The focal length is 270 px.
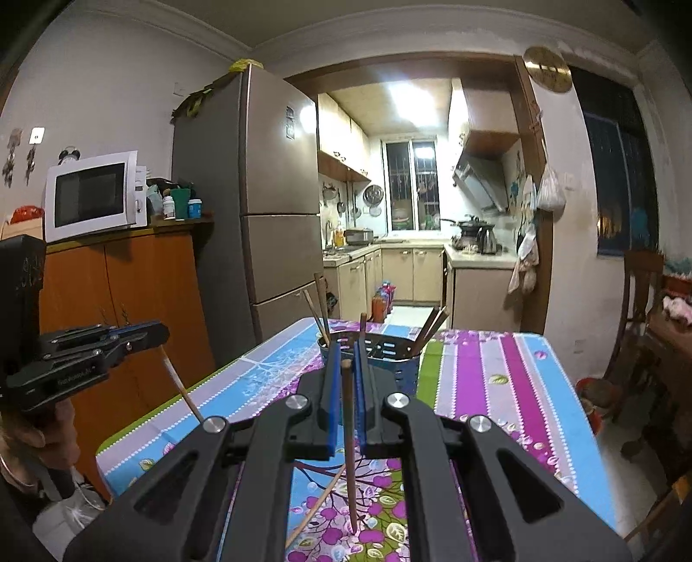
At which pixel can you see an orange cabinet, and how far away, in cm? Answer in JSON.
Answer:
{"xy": [130, 294], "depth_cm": 69.0}

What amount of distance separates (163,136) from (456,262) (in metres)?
1.949

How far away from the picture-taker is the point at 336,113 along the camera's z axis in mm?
2239

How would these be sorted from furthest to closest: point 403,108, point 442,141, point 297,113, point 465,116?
point 442,141
point 403,108
point 465,116
point 297,113

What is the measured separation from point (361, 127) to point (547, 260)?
2.791 meters

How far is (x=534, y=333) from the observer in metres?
1.353

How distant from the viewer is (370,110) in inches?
97.13

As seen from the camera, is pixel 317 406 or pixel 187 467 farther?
pixel 317 406

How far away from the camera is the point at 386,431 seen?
2.78 inches

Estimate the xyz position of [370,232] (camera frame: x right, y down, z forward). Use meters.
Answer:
(0.268, -0.649, 3.187)

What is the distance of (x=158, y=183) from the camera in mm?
870

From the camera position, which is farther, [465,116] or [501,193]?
[501,193]

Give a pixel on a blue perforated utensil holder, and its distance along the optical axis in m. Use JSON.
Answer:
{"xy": [402, 368], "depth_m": 0.333}

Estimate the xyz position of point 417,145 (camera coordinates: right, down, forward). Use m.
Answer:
(0.980, -1.988, 3.276)

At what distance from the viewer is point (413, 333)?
2.393 ft

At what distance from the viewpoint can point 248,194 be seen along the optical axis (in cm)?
92.1

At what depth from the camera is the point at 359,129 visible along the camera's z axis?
289.9 centimetres

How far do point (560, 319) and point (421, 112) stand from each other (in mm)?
2578

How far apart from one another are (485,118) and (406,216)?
2268mm
